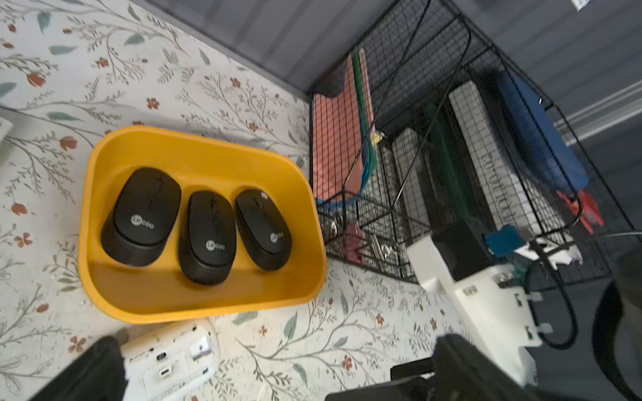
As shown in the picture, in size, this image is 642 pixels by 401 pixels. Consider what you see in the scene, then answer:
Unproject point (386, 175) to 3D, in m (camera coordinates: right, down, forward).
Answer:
(0.123, -0.048, 0.654)

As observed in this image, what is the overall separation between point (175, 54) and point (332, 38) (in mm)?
258

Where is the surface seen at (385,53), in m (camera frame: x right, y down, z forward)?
(0.106, -0.235, 0.550)

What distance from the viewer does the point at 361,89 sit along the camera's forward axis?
470 mm

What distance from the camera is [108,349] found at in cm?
8.5

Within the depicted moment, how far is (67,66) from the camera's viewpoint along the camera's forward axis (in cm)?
31.3

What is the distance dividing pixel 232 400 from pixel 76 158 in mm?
269

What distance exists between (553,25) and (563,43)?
4.8 cm

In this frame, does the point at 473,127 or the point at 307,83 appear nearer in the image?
the point at 473,127

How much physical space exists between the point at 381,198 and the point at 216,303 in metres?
0.36

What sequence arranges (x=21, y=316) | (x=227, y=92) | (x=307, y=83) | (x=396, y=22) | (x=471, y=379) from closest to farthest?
1. (x=471, y=379)
2. (x=21, y=316)
3. (x=227, y=92)
4. (x=396, y=22)
5. (x=307, y=83)

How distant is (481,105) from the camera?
22.28 inches

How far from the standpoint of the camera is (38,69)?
0.29 meters

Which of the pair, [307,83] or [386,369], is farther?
[307,83]

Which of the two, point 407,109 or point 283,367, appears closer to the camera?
point 283,367

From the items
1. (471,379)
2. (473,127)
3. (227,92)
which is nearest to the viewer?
(471,379)

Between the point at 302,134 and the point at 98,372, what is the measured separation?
0.48 metres

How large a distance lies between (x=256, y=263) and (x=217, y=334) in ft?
0.27

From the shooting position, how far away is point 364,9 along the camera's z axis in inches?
19.39

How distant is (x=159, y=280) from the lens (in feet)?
0.98

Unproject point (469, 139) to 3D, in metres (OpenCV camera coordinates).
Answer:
(0.240, -0.097, 0.567)

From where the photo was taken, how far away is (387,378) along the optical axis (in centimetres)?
46.3

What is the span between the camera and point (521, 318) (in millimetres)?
210
